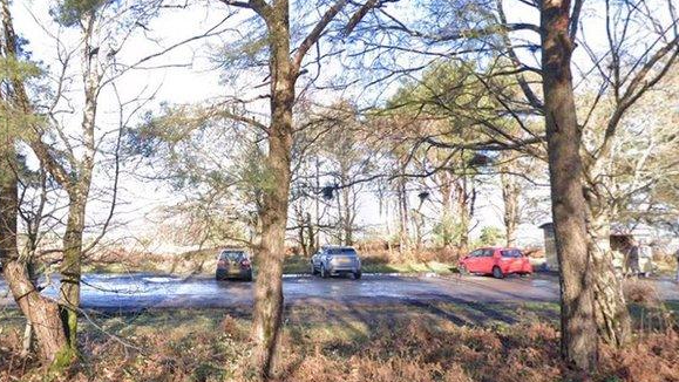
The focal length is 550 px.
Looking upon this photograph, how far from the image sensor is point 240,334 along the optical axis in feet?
32.9

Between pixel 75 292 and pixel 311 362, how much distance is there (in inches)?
139

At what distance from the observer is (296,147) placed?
1080cm

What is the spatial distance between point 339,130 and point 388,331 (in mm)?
3809

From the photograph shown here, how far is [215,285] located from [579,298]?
15555 mm

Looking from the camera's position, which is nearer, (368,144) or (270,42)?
(270,42)

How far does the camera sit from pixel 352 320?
1208 cm

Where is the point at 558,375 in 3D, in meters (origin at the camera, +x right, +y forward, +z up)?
(2.64, 6.99, -2.22)

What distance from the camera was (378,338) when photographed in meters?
9.73

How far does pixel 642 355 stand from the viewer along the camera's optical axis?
754cm

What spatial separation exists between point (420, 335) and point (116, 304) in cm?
898

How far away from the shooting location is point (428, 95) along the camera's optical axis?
10004mm

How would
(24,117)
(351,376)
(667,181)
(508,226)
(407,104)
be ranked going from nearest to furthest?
1. (24,117)
2. (351,376)
3. (407,104)
4. (667,181)
5. (508,226)

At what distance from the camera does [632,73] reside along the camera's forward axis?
31.9 feet

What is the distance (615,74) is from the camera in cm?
923

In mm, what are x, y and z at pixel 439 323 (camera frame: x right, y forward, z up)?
(1981, 11390, -2651)

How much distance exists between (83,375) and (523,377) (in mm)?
5773

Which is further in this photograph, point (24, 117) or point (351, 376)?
point (351, 376)

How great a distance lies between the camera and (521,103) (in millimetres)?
9865

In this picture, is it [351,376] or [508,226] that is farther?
[508,226]

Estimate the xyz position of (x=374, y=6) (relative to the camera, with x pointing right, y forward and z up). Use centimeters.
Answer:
(55, 863, 295)

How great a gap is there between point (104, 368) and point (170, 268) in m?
1.80

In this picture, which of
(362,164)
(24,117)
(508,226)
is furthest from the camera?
(508,226)
